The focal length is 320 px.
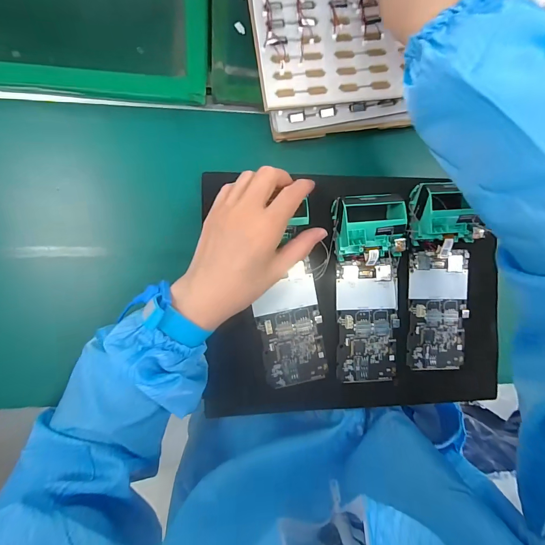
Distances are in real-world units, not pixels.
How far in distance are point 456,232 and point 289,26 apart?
0.258 metres

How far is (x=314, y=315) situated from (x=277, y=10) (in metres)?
0.289

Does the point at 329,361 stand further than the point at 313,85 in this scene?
Yes

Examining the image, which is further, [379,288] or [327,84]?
[379,288]

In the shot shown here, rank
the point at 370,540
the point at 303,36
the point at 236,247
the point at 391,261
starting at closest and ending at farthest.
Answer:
the point at 370,540 → the point at 236,247 → the point at 303,36 → the point at 391,261

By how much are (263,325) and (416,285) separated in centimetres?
17.1

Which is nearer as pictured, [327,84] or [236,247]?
[236,247]

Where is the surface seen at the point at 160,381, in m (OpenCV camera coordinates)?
(-0.084, 0.083, 0.244)

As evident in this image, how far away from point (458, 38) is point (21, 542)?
0.428 metres

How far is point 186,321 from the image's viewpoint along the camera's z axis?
262mm

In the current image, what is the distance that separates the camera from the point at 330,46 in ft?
0.984

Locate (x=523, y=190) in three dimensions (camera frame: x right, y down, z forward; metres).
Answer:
(0.158, -0.052, 0.204)

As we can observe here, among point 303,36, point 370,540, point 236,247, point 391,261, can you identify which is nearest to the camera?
point 370,540

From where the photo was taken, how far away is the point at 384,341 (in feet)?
1.142

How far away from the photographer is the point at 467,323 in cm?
35.5

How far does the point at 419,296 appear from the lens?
35.2 centimetres

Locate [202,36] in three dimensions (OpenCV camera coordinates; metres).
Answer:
(-0.067, -0.229, 0.314)

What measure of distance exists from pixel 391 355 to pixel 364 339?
3.5 centimetres

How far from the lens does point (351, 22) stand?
11.83 inches

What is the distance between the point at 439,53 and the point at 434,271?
0.217 metres

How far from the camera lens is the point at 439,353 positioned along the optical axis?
0.355m

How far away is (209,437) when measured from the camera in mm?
398

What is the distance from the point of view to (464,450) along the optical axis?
36.4 cm
